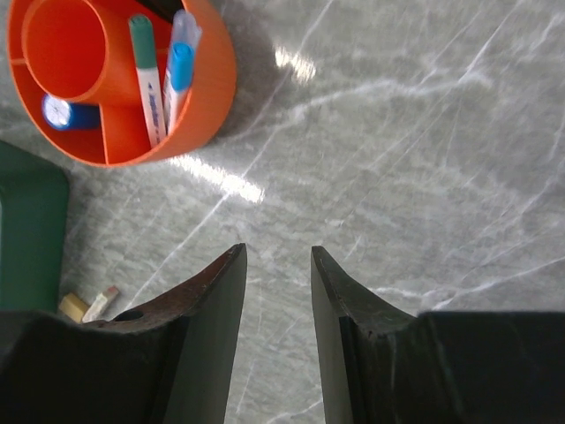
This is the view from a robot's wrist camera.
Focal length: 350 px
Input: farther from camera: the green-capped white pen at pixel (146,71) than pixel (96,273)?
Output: No.
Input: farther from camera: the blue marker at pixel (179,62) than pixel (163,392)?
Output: Yes.
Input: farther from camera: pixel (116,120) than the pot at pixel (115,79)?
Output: Yes.
